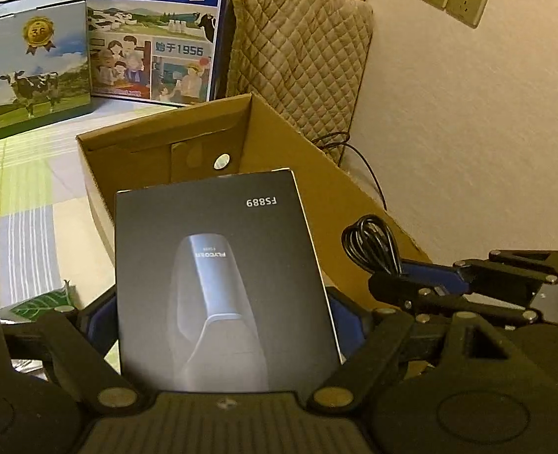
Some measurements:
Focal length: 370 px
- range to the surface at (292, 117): 83.5 cm
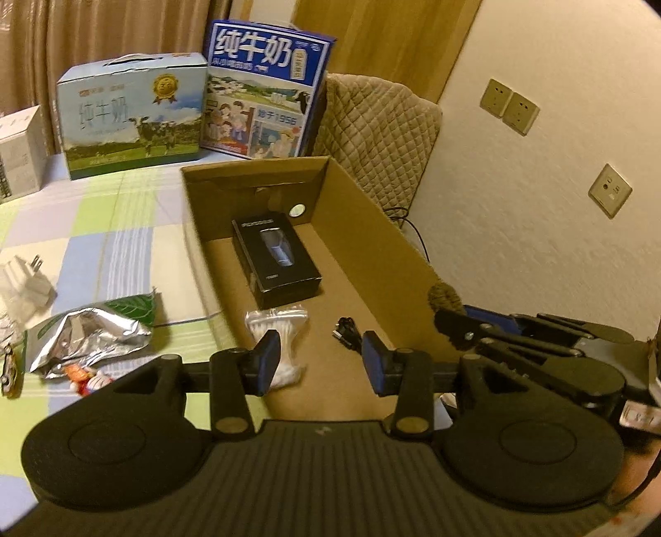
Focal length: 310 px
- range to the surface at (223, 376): 8.2 cm
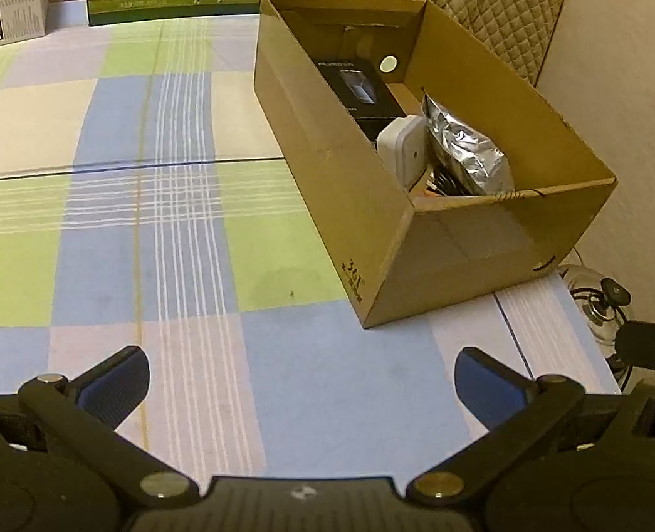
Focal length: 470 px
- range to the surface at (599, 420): 8.2 cm
